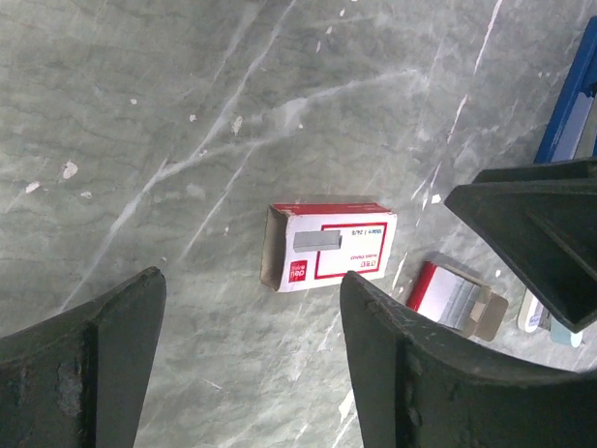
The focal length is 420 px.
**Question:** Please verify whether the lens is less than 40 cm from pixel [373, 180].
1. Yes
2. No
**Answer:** 1

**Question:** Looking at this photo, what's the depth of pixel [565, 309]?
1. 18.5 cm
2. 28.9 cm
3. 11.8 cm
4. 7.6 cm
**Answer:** 1

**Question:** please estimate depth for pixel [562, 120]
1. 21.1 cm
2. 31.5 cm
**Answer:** 2

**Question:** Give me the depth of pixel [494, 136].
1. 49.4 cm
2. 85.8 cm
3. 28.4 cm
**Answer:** 3

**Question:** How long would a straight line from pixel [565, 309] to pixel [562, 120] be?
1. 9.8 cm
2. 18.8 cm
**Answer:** 2

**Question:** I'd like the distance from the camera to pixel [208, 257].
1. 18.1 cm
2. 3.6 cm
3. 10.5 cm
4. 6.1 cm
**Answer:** 1

